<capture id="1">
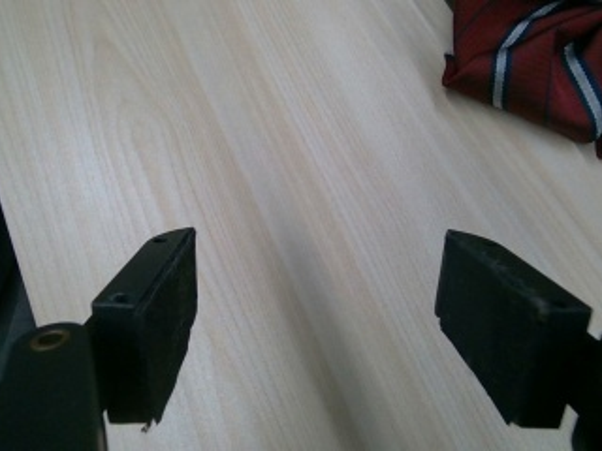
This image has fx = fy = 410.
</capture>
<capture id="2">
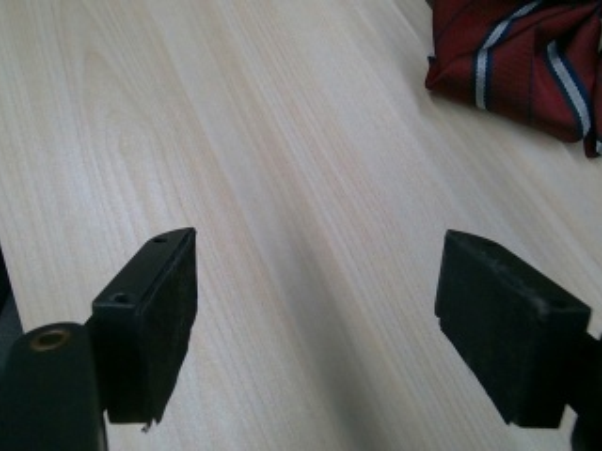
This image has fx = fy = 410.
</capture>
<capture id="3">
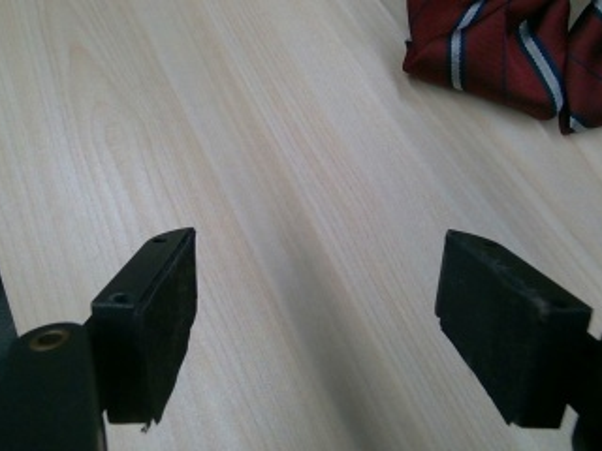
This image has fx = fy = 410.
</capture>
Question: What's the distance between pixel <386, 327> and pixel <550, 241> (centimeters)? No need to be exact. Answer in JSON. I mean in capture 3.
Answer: {"value_cm": 8}

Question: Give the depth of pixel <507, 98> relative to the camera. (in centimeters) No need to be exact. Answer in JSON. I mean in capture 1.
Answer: {"value_cm": 17}

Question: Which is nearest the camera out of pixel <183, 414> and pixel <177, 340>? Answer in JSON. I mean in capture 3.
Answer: {"value": "pixel <177, 340>"}

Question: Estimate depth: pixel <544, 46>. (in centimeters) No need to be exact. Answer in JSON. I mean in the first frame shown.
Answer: {"value_cm": 16}

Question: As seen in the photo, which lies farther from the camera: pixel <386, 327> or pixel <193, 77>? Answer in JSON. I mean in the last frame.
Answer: {"value": "pixel <193, 77>"}

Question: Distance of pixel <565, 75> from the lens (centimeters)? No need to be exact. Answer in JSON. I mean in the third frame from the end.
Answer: {"value_cm": 17}

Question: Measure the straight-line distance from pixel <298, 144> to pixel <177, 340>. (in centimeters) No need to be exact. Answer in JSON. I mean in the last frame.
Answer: {"value_cm": 12}

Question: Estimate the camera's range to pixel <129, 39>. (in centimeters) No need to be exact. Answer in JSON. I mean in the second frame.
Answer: {"value_cm": 20}

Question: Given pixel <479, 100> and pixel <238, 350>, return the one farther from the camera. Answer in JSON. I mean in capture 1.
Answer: {"value": "pixel <479, 100>"}

